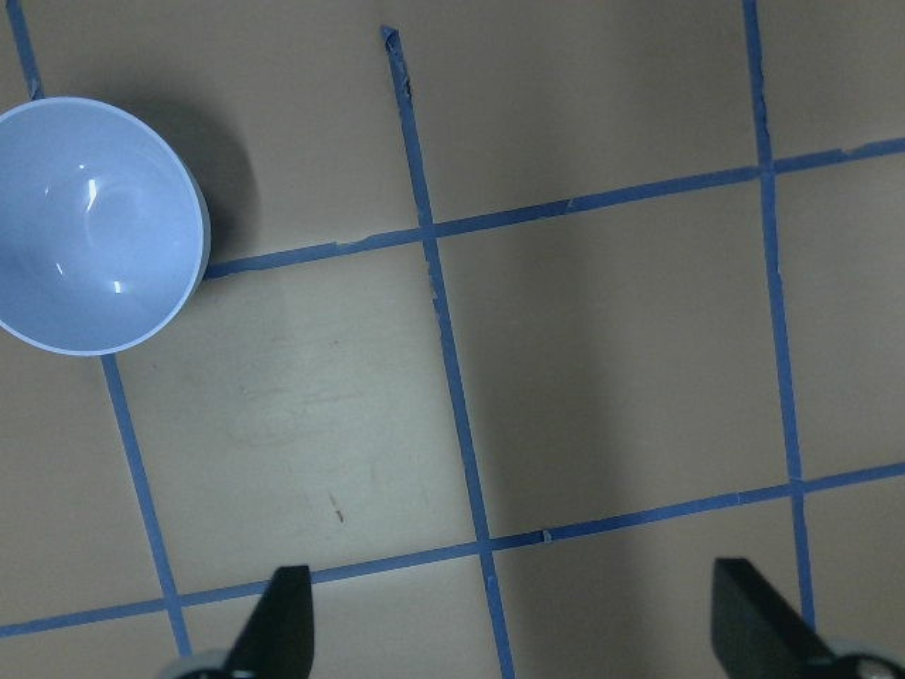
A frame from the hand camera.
Q: What forward advance puts the fingertips level with the blue bowl at (99, 227), in centimetres?
A: 29.4 cm.
Q: Shift needed to aim at the blue bowl at (99, 227), excluding any forward motion, in centimetres?
A: 25.6 cm to the left, 10.3 cm up.
